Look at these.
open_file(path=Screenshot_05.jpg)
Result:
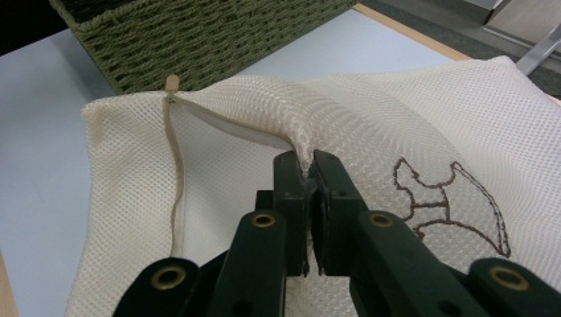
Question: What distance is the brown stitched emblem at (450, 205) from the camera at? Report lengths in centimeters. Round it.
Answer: Around 17 centimeters.

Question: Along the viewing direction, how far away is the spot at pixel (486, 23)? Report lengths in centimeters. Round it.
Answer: Around 129 centimeters.

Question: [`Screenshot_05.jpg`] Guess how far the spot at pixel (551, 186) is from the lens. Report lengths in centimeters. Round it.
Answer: Around 25 centimeters.

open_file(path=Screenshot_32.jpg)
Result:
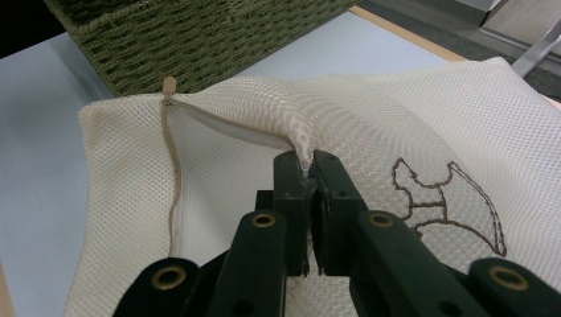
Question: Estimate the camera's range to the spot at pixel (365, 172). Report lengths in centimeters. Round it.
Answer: Around 16 centimeters.

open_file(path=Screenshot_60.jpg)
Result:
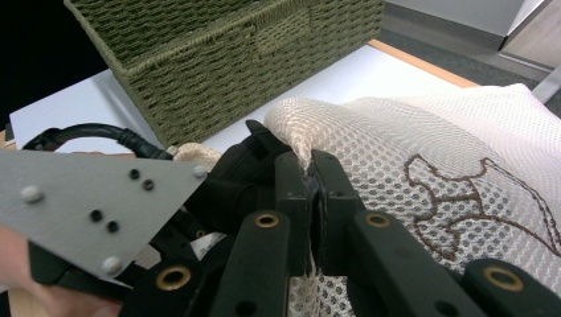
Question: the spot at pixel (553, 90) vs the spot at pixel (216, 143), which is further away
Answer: The spot at pixel (553, 90).

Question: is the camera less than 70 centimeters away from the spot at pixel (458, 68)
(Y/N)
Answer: N.

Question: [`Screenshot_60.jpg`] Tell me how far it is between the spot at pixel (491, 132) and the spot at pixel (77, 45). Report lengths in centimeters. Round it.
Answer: Around 75 centimeters.

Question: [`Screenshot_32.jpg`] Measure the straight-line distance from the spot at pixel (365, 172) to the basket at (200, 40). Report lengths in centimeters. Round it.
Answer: Around 23 centimeters.

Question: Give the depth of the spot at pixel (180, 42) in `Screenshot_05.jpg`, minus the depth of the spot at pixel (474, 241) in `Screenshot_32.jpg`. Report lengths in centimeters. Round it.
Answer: 14 centimeters.

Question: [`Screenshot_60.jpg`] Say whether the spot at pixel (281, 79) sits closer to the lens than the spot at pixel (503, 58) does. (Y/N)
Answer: Y.

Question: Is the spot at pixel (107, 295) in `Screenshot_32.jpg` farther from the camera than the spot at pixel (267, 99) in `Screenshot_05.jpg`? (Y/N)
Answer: Y.

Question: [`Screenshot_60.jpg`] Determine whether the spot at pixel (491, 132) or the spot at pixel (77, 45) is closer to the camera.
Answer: The spot at pixel (491, 132).

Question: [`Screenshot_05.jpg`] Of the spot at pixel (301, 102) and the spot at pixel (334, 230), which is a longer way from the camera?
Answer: The spot at pixel (301, 102).

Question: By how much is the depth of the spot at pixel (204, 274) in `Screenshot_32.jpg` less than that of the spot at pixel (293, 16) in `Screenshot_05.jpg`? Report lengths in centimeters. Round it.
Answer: 30 centimeters.

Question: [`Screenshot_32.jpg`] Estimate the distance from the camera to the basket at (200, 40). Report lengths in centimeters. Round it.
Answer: Around 30 centimeters.

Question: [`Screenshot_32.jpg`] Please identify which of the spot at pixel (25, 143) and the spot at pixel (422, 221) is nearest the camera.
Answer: The spot at pixel (422, 221).

